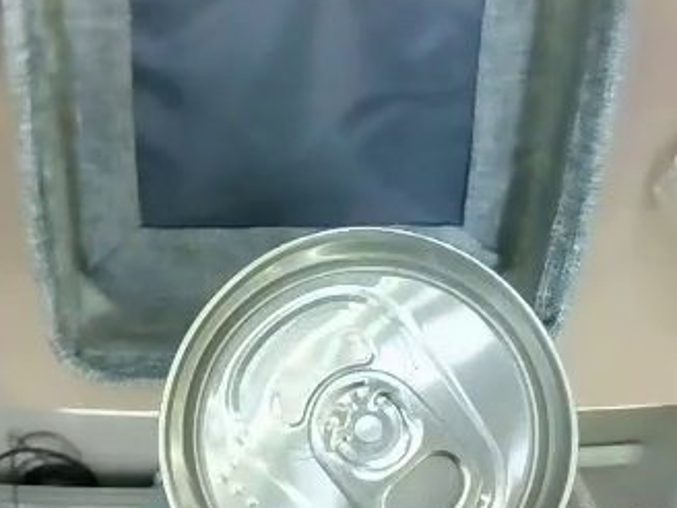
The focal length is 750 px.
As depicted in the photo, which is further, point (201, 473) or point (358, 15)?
point (358, 15)

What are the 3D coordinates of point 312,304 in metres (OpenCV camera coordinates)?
(-0.004, 0.007, 0.107)

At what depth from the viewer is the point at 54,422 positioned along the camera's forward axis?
4.049ft

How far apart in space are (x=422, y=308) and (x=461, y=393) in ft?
0.04

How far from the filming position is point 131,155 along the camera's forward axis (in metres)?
0.34

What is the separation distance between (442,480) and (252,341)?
3.3 centimetres

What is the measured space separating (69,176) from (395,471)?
0.26 m

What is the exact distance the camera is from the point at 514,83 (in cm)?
34.6

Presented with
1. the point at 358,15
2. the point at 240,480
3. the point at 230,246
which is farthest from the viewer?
the point at 230,246

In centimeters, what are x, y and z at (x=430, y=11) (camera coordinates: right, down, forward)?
(4.2, -11.1, 33.1)

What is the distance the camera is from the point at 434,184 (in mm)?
369

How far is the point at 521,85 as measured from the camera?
346mm

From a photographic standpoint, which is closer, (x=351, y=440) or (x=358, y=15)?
(x=351, y=440)

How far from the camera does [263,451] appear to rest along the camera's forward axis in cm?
10.2

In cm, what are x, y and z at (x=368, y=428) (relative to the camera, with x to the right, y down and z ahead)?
(0.4, 2.4, 10.2)

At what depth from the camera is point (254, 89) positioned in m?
0.34

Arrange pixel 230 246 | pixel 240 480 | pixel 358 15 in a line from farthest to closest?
pixel 230 246 > pixel 358 15 > pixel 240 480

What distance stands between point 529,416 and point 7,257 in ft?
1.09

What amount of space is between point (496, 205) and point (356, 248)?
275 millimetres

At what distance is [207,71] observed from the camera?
33.2 centimetres

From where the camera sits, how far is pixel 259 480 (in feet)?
0.33

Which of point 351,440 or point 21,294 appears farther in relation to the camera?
point 21,294

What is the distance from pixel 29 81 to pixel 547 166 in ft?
0.72
